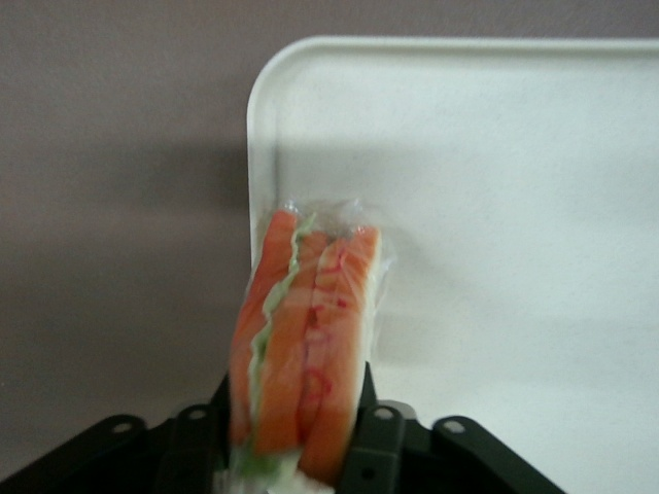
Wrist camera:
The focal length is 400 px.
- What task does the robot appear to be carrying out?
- It seems to be moving a wrapped food item onto or off a tray.
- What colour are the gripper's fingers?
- The gripper's fingers are black.
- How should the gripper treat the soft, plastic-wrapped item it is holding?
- Grip it gently so that it isn't squashed and the wrapping doesn't tear.
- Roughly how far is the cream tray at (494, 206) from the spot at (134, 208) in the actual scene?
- Somewhere around 177 millimetres.
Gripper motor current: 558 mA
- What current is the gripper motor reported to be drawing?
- 558 mA
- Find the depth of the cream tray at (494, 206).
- It's 178 millimetres away.
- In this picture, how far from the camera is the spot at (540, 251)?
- Depth: 182 millimetres.
